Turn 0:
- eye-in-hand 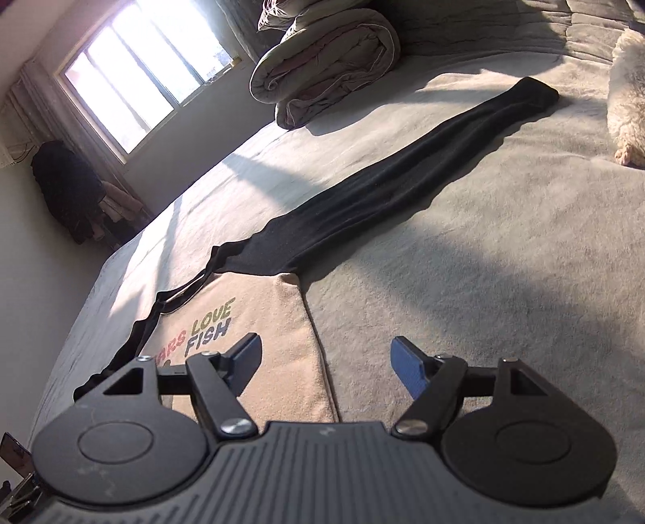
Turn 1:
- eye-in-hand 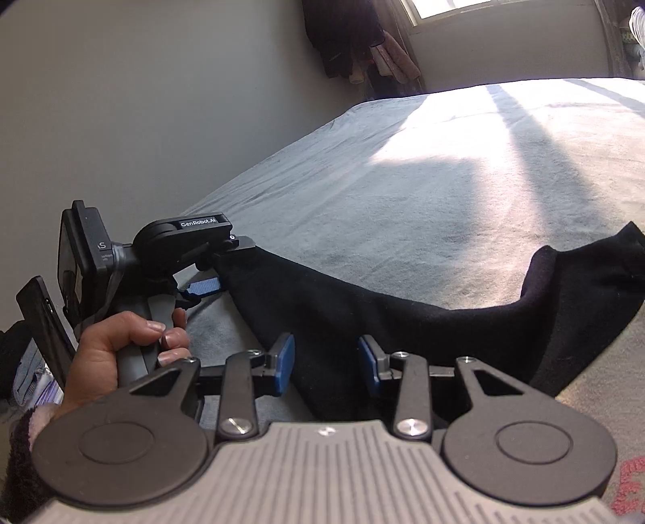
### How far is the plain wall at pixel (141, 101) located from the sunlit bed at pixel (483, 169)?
1611 millimeters

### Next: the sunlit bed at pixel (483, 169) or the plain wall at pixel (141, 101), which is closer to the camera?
The sunlit bed

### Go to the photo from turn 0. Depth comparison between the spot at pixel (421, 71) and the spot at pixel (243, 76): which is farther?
The spot at pixel (243, 76)

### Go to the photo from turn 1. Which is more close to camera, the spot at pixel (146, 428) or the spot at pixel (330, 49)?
The spot at pixel (146, 428)

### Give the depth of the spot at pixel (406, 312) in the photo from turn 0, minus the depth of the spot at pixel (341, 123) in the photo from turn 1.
-955 millimeters

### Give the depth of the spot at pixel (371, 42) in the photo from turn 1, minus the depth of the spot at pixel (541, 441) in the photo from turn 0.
1576 millimeters

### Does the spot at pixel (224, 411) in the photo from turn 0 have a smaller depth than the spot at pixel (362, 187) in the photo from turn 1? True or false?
True

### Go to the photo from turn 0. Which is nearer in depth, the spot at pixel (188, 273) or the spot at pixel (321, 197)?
The spot at pixel (321, 197)

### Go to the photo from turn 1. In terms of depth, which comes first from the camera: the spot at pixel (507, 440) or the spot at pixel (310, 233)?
The spot at pixel (507, 440)

